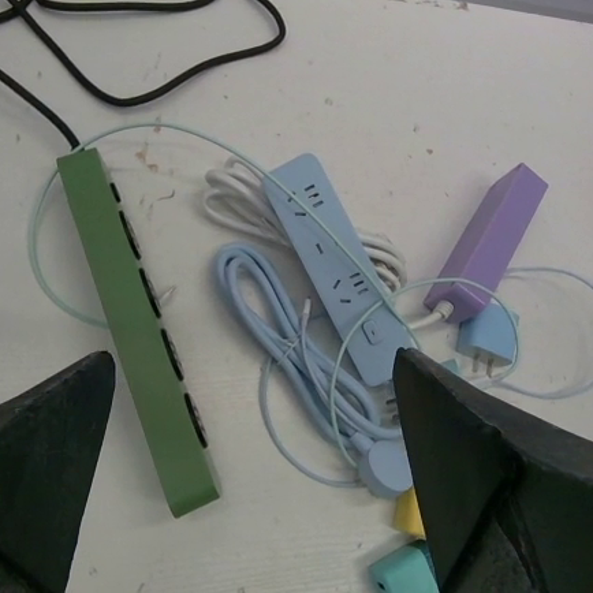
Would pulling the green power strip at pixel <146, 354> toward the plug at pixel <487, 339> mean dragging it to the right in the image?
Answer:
yes
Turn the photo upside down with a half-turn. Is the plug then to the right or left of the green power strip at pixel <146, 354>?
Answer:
left
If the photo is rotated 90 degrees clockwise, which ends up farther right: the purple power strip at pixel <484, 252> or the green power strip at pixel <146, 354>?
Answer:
the purple power strip
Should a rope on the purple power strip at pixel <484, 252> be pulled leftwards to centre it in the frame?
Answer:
yes
